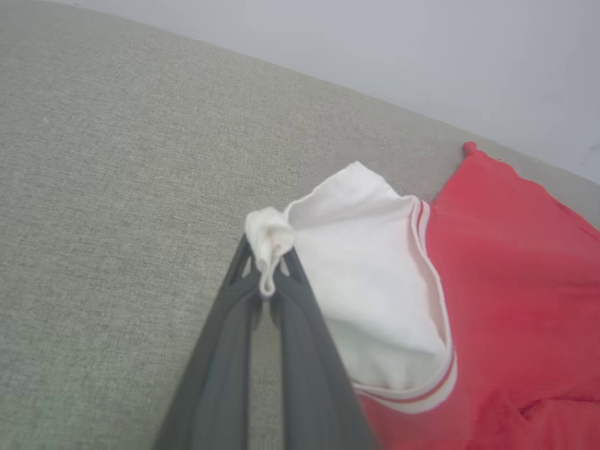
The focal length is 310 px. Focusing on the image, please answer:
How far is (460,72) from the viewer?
591mm

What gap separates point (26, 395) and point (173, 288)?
7.6 cm

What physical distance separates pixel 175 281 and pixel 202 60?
282mm

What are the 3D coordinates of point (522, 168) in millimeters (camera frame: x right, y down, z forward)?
(321, -82, 454)

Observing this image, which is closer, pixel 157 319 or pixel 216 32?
pixel 157 319

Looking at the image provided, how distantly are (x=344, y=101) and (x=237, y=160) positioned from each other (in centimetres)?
21.0

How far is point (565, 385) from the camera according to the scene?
0.210 meters

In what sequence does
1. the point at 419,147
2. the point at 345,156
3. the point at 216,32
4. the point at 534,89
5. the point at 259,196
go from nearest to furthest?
1. the point at 259,196
2. the point at 345,156
3. the point at 419,147
4. the point at 216,32
5. the point at 534,89

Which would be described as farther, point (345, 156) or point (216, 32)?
point (216, 32)

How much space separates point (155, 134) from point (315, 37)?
1.424 feet

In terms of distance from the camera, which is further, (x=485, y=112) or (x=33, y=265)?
(x=485, y=112)

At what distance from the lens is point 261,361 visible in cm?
16.1

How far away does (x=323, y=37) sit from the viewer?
537 mm

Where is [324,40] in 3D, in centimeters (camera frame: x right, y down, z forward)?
(4.3, -33.4, 54.2)

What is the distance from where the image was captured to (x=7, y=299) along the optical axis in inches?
5.24

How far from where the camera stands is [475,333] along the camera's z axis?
21.2cm

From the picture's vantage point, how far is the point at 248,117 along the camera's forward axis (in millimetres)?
281

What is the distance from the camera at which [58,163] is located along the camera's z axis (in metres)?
0.181

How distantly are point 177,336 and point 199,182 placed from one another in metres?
0.105

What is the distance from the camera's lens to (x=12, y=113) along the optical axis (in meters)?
0.193

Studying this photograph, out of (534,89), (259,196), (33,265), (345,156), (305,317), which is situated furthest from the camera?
(534,89)

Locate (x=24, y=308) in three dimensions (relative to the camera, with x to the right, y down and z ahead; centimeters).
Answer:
(-13.2, 4.1, 13.4)

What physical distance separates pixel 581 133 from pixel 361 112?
63.9cm
